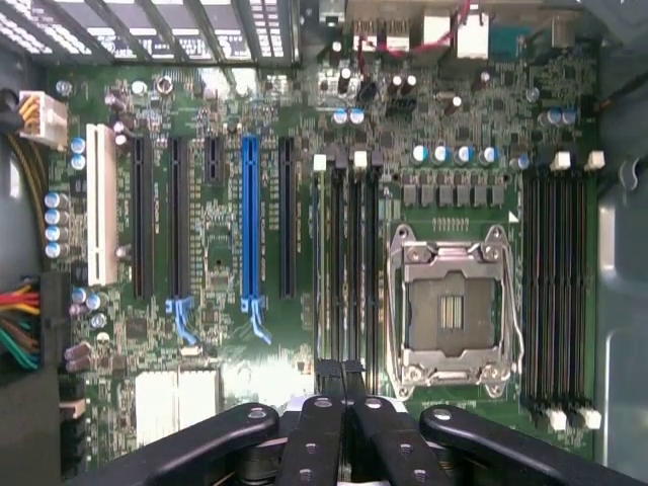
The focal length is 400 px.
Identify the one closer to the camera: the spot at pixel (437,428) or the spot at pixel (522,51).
spot at pixel (437,428)
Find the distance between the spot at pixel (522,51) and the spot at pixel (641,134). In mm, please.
80
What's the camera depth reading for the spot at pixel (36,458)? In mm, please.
188
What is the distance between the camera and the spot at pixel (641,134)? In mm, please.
210
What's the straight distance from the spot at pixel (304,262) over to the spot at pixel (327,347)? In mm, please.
51
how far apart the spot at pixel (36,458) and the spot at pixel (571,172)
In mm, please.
316
